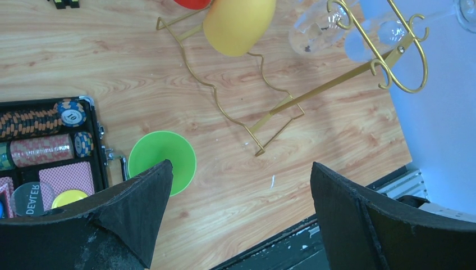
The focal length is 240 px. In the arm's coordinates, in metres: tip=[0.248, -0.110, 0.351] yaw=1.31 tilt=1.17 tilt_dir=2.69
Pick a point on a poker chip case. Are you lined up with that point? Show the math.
Poker chip case: at (55, 154)
Spot straight below the gripper: (181, 180)
Gap right in the image ≈ -0.166 m
Gap up in the image ≈ 0.037 m
Image right, in the arm's axes = (cos(yaw), sin(yaw)) = (cos(1.31), sin(1.31)) = (0.258, 0.966)
Image up, in the arm's axes = (-sin(yaw), cos(yaw)) = (-0.966, 0.258)
Move = gap right · image right + gap up · image up = -0.166 · (0.258, 0.966) + 0.037 · (-0.966, 0.258) = (-0.079, -0.151) m
New position = tip + move = (0.248, -0.110) + (-0.079, -0.151) = (0.169, -0.261) m
Length of the move = √((-0.079)² + (-0.151)²) = 0.170 m
Lined up (within 0.02 m)? 0.170 ≥ 0.02, so no
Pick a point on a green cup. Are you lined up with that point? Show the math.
Green cup: at (163, 145)
Spot straight below the gripper: (181, 180)
Gap right in the image ≈ -0.025 m
Gap up in the image ≈ 0.045 m
Image right, in the arm's axes = (cos(yaw), sin(yaw)) = (cos(1.31), sin(1.31)) = (0.258, 0.966)
Image up, in the arm's axes = (-sin(yaw), cos(yaw)) = (-0.966, 0.258)
Move = gap right · image right + gap up · image up = -0.025 · (0.258, 0.966) + 0.045 · (-0.966, 0.258) = (-0.050, -0.013) m
New position = tip + move = (0.248, -0.110) + (-0.050, -0.013) = (0.198, -0.123) m
Length of the move = √((-0.050)² + (-0.013)²) = 0.052 m
Lined up (within 0.02 m)? 0.052 ≥ 0.02, so no
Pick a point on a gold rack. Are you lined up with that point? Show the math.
Gold rack: at (384, 60)
Spot straight below the gripper: (181, 180)
Gap right in the image ≈ 0.180 m
Gap up in the image ≈ 0.128 m
Image right, in the arm's axes = (cos(yaw), sin(yaw)) = (cos(1.31), sin(1.31)) = (0.258, 0.966)
Image up, in the arm's axes = (-sin(yaw), cos(yaw)) = (-0.966, 0.258)
Move = gap right · image right + gap up · image up = 0.180 · (0.258, 0.966) + 0.128 · (-0.966, 0.258) = (-0.077, 0.207) m
New position = tip + move = (0.248, -0.110) + (-0.077, 0.207) = (0.171, 0.097) m
Length of the move = √((-0.077)² + 0.207²) = 0.221 m
Lined up (within 0.02 m)? 0.221 ≥ 0.02, so no
